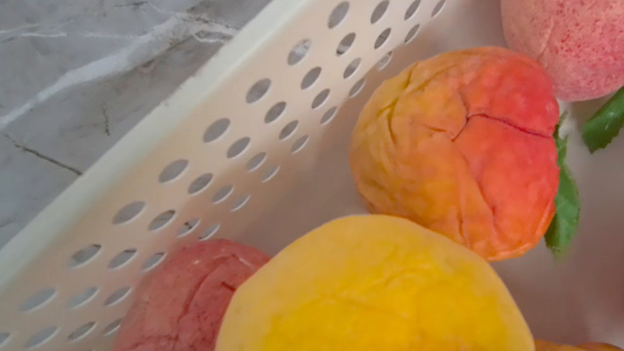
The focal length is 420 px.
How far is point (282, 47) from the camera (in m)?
0.103
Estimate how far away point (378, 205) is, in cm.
12.4
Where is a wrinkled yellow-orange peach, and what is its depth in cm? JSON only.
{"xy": [452, 145], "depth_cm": 11.5}
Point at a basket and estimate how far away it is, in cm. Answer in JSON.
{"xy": [254, 113], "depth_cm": 11.4}
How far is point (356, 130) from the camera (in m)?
0.130
